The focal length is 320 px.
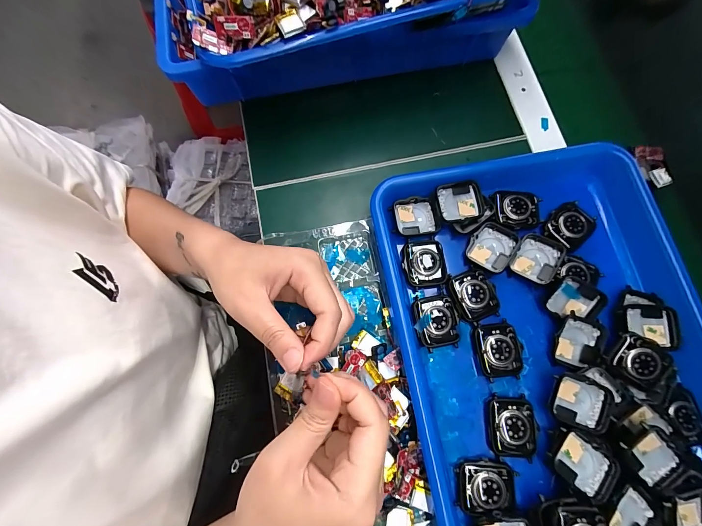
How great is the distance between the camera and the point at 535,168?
29.9cm

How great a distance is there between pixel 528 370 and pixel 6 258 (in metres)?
0.359

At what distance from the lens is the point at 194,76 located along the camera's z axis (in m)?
0.313

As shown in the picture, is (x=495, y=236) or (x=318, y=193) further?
(x=318, y=193)

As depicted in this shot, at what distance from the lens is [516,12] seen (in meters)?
0.313

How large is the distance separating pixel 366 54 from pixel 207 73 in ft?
0.519

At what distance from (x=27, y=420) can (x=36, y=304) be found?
2.38 inches

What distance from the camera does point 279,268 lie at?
206 millimetres

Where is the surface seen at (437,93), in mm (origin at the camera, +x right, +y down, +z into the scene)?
(100, -196, 367)

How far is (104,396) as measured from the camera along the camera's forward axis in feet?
0.685

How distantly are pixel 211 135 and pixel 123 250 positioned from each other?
927mm

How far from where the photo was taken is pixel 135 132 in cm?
104.7

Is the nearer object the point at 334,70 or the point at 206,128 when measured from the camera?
the point at 334,70

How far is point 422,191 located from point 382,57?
0.152 meters

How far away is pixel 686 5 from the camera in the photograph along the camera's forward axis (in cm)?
109.2

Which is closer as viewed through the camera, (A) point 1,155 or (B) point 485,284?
(A) point 1,155

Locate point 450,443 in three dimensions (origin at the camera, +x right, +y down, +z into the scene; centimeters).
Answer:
(8.0, 14.5, 25.4)

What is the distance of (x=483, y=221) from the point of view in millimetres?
289

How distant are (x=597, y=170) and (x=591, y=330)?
0.507ft

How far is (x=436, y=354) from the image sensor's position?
269mm

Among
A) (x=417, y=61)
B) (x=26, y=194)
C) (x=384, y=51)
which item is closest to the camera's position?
(x=26, y=194)

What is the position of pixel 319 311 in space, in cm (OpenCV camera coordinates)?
(-2.0, 3.0, 19.8)

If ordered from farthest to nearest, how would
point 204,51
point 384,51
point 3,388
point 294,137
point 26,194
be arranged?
1. point 294,137
2. point 384,51
3. point 204,51
4. point 26,194
5. point 3,388
